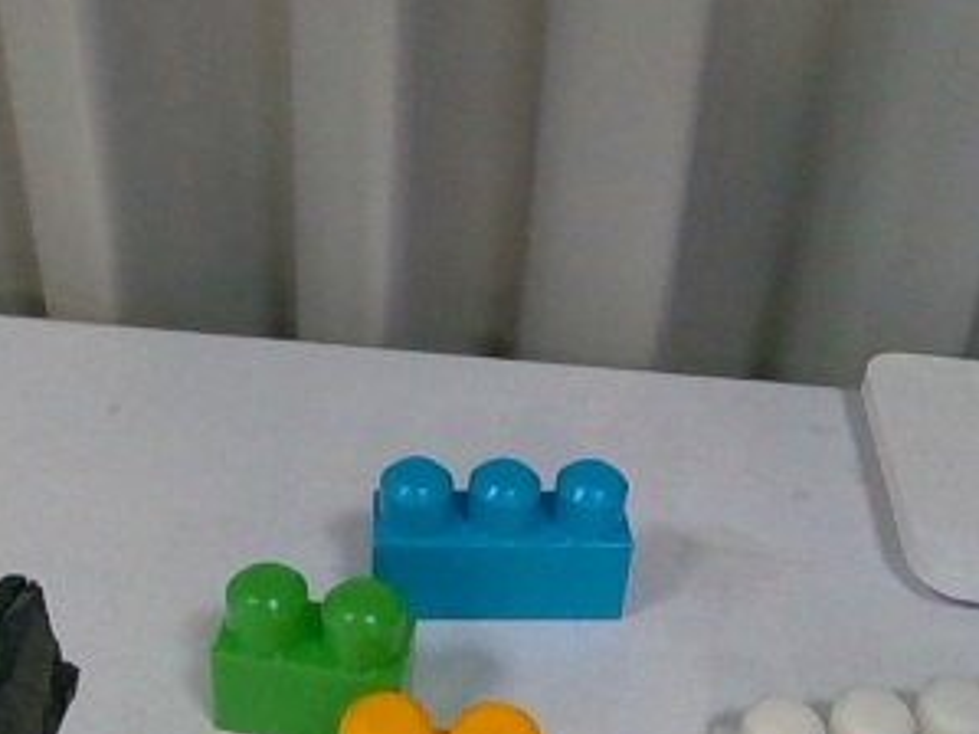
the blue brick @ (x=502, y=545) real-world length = 4 inches
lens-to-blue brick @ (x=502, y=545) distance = 19 inches
